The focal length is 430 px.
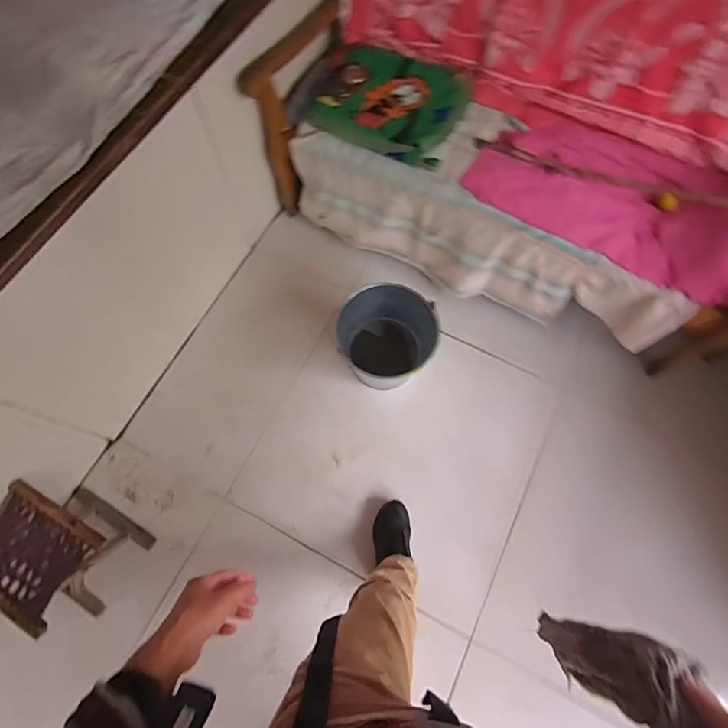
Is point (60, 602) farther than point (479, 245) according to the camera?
No

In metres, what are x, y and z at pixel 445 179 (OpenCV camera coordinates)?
(0.231, -0.524, 1.229)

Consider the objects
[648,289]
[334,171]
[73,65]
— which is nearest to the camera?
[73,65]

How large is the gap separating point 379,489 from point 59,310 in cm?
95.8

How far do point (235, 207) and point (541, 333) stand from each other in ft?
3.43

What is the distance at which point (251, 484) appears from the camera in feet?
4.28

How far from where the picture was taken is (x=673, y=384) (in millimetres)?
1538

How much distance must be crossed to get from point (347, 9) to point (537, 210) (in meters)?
0.86

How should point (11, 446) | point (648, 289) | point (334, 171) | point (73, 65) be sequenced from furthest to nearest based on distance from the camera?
point (334, 171)
point (648, 289)
point (11, 446)
point (73, 65)

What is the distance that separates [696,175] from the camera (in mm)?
1208

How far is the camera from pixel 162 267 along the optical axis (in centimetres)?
124.9

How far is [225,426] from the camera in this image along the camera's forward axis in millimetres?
1354

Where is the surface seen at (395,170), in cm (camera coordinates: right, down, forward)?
(9.0, -55.2, 123.4)

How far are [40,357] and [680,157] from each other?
5.735 ft

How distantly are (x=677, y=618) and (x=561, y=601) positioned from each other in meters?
0.32

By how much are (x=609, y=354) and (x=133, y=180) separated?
4.668ft

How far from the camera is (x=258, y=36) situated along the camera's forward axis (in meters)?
1.16

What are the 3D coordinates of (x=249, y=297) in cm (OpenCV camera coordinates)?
(-39.3, -23.0, 148.9)

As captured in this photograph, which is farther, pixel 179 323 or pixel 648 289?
pixel 179 323

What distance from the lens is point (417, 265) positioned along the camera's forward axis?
149.1 centimetres

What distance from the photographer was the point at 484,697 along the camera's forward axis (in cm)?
110.6

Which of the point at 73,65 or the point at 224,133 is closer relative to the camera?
the point at 73,65

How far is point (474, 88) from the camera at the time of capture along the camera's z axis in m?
1.32
